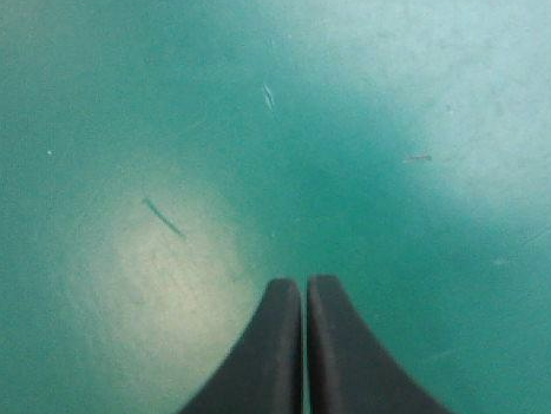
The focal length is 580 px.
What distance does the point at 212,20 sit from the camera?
0.609 feet

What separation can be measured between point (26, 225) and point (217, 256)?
6.9 cm

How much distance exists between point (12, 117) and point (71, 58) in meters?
0.03

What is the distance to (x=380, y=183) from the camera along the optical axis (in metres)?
0.18

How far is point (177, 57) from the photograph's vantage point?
19.0 cm

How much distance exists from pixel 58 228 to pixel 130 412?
0.225 ft

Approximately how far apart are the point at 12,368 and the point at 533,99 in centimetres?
19.9

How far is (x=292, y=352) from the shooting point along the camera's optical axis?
0.09 metres

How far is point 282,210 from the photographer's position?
19.1 centimetres

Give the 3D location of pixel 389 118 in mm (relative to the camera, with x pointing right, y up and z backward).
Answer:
(36, 28, -180)

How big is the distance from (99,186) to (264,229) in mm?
59

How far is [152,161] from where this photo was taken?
197 mm

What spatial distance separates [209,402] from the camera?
7.7 cm

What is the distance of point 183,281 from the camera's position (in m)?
0.20

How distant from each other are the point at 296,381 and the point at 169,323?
11.6 cm

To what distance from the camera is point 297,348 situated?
98 mm

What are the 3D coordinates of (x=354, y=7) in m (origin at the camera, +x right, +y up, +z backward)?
(0.024, 0.062, -0.177)

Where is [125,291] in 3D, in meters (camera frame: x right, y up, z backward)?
(-0.051, -0.029, -0.205)
